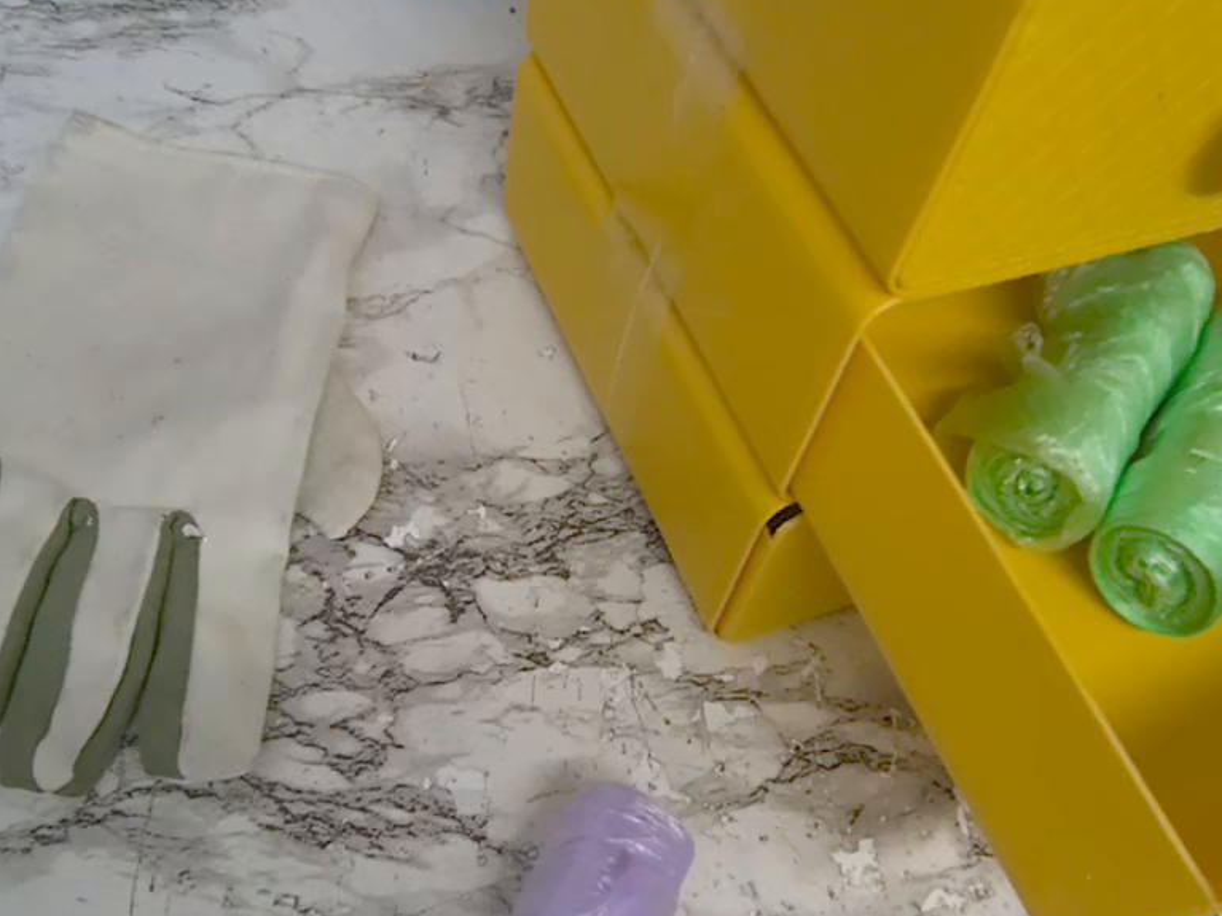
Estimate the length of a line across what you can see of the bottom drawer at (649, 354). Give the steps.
True size ≈ 20.8 cm
Edge pixels: (518, 85), (781, 625)
Size in pixels = √((781 − 518)² + (625 − 85)²) = 601 px
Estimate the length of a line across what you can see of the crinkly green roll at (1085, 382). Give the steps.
True size ≈ 3.9 cm
Edge pixels: (1022, 347), (1150, 419)
Size in pixels = √((1150 − 1022)² + (419 − 347)²) = 147 px
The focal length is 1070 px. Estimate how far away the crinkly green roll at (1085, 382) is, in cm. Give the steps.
Depth = focal length × true size / size in pixels = 1070 × 3.9 / 147 = 28.4 cm
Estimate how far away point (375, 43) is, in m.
0.510
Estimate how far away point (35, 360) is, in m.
0.382
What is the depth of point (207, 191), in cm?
43.5
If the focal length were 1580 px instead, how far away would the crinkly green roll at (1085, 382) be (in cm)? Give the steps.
Depth = focal length × true size / size in pixels = 1580 × 3.9 / 147 = 41.9 cm
